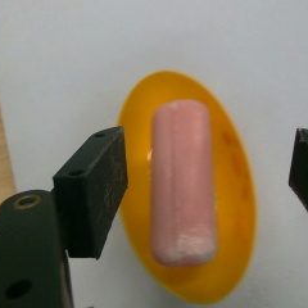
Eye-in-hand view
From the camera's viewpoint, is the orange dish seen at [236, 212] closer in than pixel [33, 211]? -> nope
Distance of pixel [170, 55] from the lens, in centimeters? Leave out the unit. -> 23.6
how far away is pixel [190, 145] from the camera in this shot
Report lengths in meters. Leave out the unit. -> 0.125
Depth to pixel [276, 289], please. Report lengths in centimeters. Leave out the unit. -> 17.1
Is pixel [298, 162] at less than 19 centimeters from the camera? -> yep
